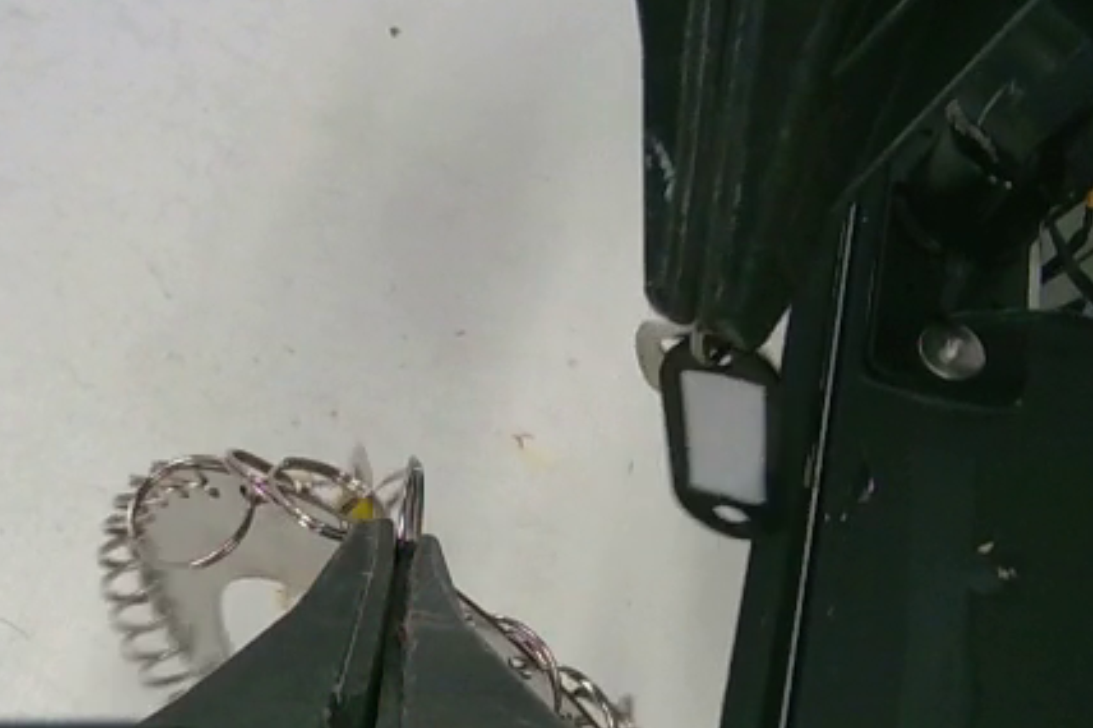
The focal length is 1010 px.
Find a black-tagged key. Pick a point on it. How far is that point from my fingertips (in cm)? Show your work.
Where the fingertips would meet: pixel (395, 553), depth ≈ 14.9 cm
Black-tagged key: pixel (721, 394), depth ≈ 16.0 cm
Ahead = object depth − fingertip depth = 16.0 − 14.9 = 1.1 cm
Right of the fingertips ≈ 5.2 cm
Down from the fingertips ≈ -2.4 cm
Straight-line distance = √(ahead² + right² + down²) = √(1.1² + 5.2² + (-2.4)²) = 5.8 cm
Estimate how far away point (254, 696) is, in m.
0.085
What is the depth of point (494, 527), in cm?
43.7
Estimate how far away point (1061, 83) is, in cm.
37.8
